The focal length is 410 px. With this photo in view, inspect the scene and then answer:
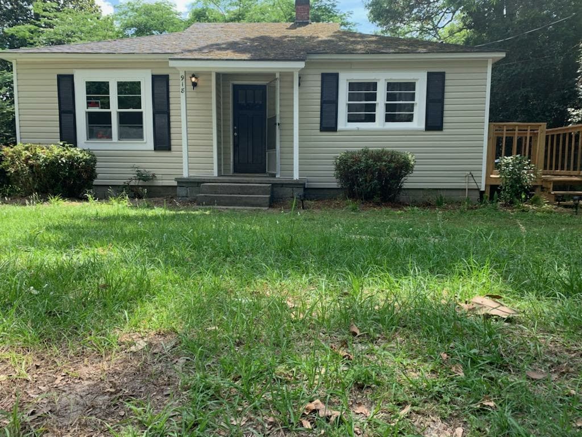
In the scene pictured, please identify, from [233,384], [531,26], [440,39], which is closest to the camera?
[233,384]

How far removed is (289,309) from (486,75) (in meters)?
9.12

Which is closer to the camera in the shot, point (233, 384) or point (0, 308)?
point (233, 384)

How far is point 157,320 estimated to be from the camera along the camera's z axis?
2.18 meters

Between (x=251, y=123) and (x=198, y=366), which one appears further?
(x=251, y=123)

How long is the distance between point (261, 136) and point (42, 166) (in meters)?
4.90

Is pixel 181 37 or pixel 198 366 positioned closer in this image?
pixel 198 366

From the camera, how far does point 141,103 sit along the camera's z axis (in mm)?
9734

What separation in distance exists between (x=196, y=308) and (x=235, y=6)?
24898mm

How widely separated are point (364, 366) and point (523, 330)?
0.92m

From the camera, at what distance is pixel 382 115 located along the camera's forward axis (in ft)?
31.4

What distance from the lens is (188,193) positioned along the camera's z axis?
9062mm

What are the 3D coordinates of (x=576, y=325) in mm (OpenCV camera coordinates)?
(1459, 545, 2078)

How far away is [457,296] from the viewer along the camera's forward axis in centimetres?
244

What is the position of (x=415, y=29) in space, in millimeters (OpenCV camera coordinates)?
(6771, -10304, 22172)

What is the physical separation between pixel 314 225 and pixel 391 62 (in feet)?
18.8

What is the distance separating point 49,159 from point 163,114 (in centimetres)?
268

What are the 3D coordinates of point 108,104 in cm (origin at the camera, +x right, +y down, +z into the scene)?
(-440, -273, 978)

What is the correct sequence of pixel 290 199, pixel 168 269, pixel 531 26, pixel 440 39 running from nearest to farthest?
pixel 168 269, pixel 290 199, pixel 531 26, pixel 440 39

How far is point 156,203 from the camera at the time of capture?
332 inches

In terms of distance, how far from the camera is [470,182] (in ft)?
31.7

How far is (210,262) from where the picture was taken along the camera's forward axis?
3.24 metres

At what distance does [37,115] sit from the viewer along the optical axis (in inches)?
387
